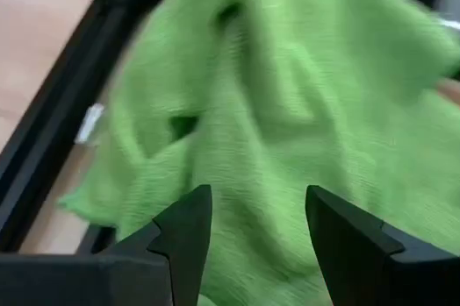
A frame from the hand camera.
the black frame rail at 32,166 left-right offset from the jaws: 0.123 metres to the left
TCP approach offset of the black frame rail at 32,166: 0.046 metres
